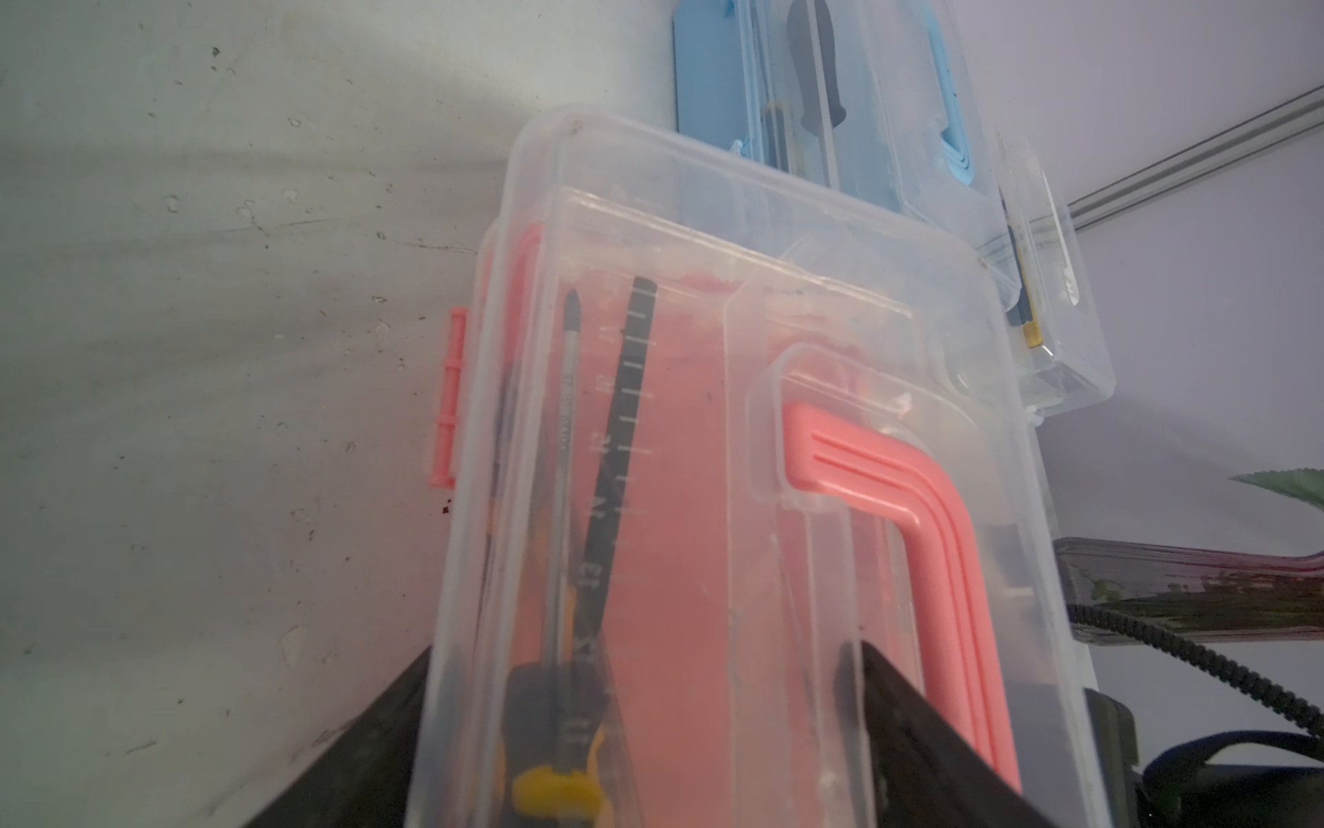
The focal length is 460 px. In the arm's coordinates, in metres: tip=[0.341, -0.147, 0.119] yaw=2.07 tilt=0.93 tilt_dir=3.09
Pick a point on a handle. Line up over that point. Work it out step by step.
Handle: at (852, 464)
Spot straight below the gripper: (496, 617)
Offset right in the image ≈ 0.026 m
Offset up in the image ≈ 0.038 m
Image right, in the arm's axes = (cos(yaw), sin(yaw)) = (cos(2.07), sin(2.07)) = (-0.479, 0.878)
Image up, in the arm's axes = (-sin(yaw), cos(yaw)) = (-0.878, -0.479)
Move = offset right · image right + offset up · image up = 0.026 · (-0.479, 0.878) + 0.038 · (-0.878, -0.479) = (-0.046, 0.005) m
New position = tip + move = (0.341, -0.147) + (-0.046, 0.005) = (0.295, -0.142) m
Distance to move = √((-0.046)² + 0.005²) = 0.046 m
Lined up before the move (within 0.02 m)? 0.046 ≥ 0.02, so no
